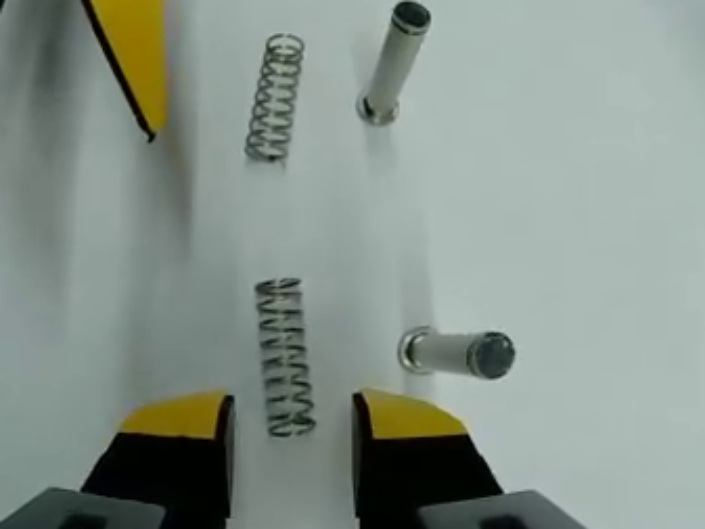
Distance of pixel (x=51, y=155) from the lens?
That's 144mm.
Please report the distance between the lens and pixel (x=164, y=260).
Around 145mm.
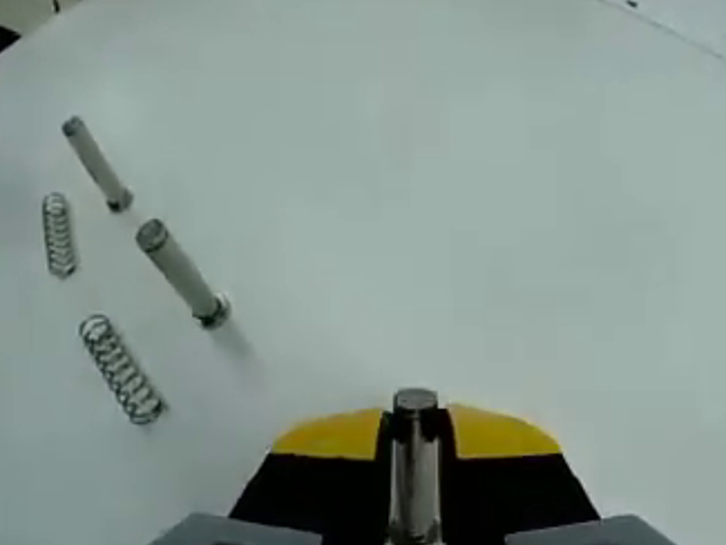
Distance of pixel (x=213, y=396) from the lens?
That's 174mm.
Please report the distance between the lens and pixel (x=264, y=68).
Around 290mm.
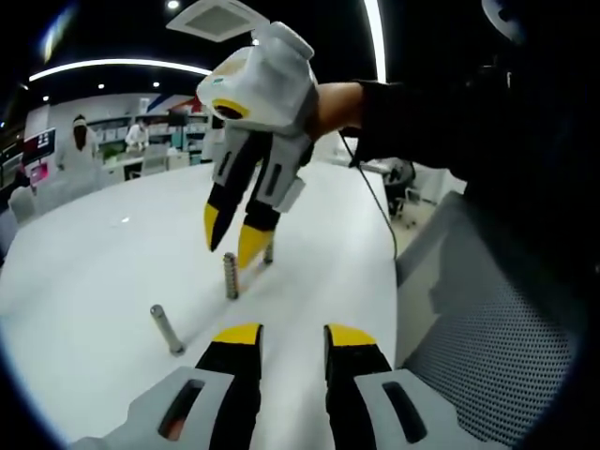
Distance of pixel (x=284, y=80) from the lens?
That's 97mm.
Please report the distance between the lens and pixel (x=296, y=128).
Around 133mm.
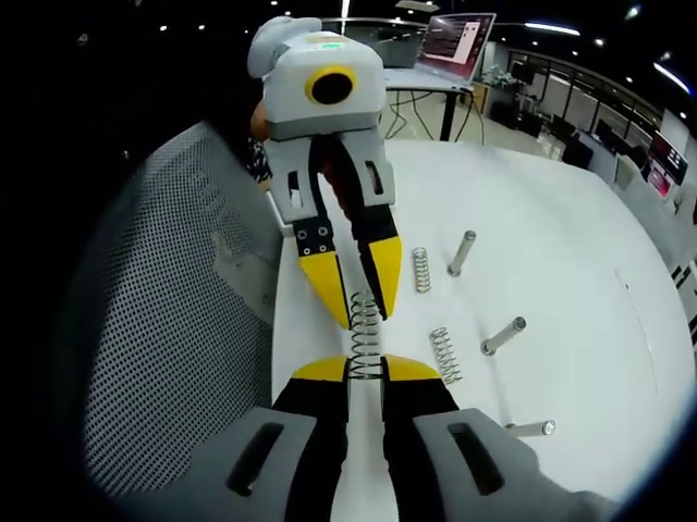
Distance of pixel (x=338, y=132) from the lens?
That's 138mm.
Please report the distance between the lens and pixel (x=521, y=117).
Around 2915mm.
